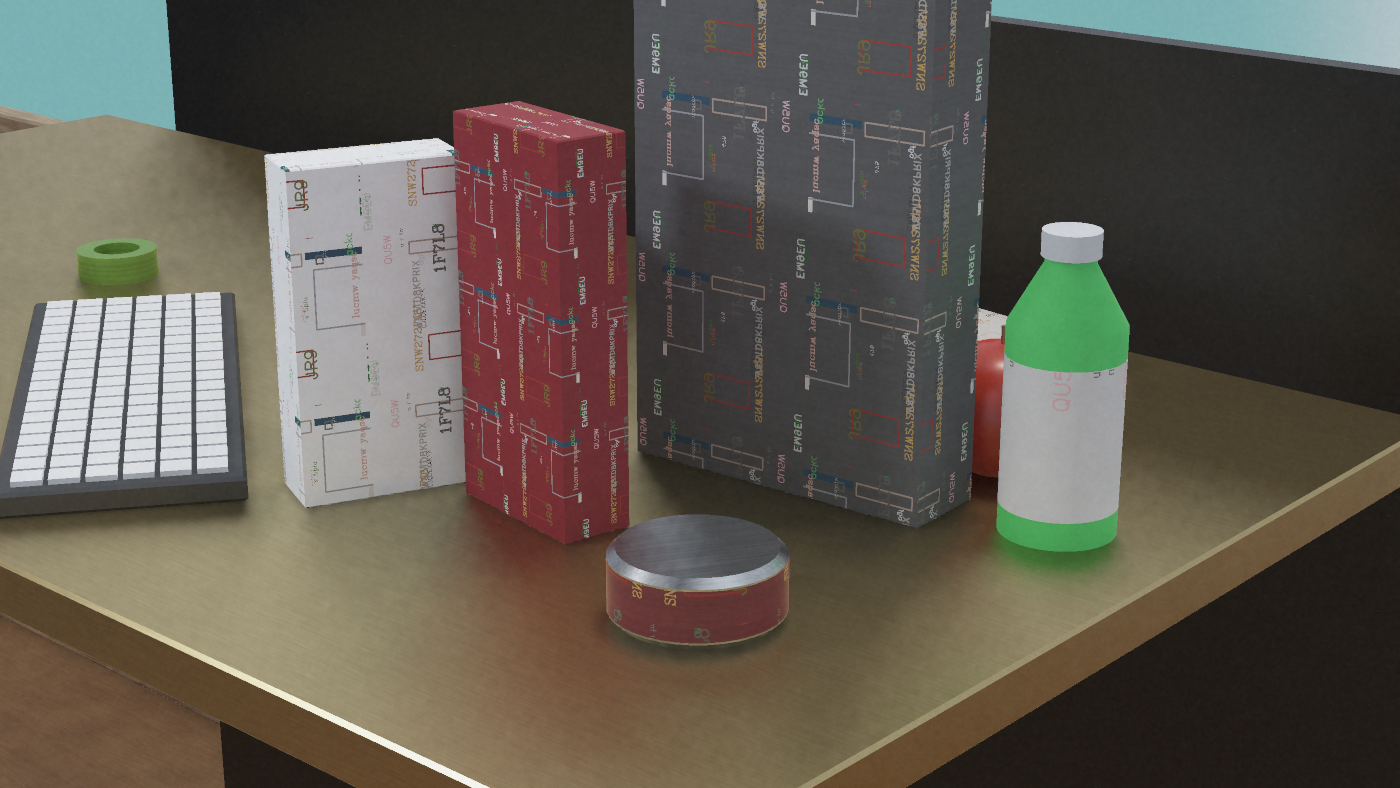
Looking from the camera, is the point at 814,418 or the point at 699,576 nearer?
the point at 699,576

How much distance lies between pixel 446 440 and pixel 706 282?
0.532ft

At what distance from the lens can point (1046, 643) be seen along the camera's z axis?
3.373 ft

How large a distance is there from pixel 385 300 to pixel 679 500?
186mm

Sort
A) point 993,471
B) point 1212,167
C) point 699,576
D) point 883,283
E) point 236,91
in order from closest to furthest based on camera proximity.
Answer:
point 699,576
point 883,283
point 993,471
point 1212,167
point 236,91

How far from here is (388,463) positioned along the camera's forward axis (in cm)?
119.7

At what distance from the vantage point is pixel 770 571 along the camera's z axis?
3.361 ft

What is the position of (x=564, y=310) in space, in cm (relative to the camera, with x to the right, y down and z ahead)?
(-6.6, -4.1, 109.9)

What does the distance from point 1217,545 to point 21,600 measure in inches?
23.40

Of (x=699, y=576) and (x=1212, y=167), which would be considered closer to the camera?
(x=699, y=576)

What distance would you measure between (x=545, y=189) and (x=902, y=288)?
18.5 cm

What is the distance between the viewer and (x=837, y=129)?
1125 millimetres

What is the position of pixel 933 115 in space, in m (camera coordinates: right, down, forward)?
(0.112, -0.134, 1.090)

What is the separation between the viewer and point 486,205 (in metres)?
1.131

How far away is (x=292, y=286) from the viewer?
1145 mm

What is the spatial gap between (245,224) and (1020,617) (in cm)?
88.5

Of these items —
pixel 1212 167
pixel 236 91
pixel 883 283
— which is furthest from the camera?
pixel 236 91

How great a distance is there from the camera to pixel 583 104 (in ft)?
6.019

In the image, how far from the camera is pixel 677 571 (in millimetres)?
1017

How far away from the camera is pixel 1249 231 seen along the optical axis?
1.460 metres

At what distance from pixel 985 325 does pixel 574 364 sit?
0.421 metres

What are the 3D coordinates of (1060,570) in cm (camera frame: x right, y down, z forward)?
(17.6, 8.6, 110.8)
